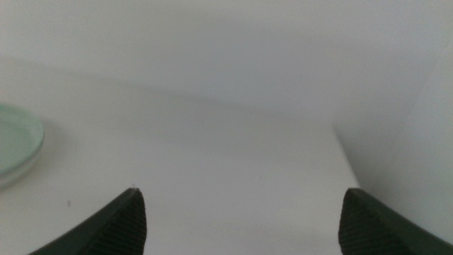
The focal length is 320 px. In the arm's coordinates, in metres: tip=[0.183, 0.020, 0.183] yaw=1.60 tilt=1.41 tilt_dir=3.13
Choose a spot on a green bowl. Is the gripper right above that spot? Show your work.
Green bowl: pixel (15, 142)
Where the gripper would land: below the picture
Error right in the picture ~ -0.236 m
Error up in the picture ~ 0.249 m
Picture right, in the arm's axes = (cos(yaw), sin(yaw)) = (cos(1.60), sin(1.60)) = (-0.029, 1.000)
Picture up, in the arm's axes = (-sin(yaw), cos(yaw)) = (-1.000, -0.029)
Move = error right * picture right + error up * picture up = -0.236 * (-0.029, 1.000) + 0.249 * (-1.000, -0.029) = (-0.242, -0.243) m
Goal = tip + move = (0.183, 0.020) + (-0.242, -0.243) = (-0.059, -0.223) m
Length of the move = sqrt((-0.242)**2 + (-0.243)**2) = 0.343 m
Lined up (within 0.02 m)? 0.343 >= 0.02, so no
